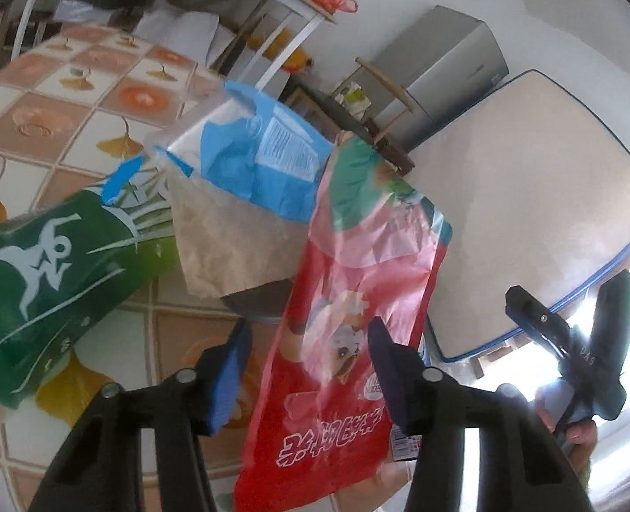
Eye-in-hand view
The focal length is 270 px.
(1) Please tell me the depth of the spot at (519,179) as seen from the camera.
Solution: 126.8 cm
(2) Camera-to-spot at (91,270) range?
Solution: 8.7 cm
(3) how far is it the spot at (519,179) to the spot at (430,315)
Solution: 103.0 cm
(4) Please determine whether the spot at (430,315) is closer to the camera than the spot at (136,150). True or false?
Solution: False
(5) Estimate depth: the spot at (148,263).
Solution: 11.5 cm
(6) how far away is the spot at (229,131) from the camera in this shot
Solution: 11.5 cm
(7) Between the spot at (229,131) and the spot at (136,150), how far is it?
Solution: 15.5 cm
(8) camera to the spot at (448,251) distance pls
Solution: 152.3 cm
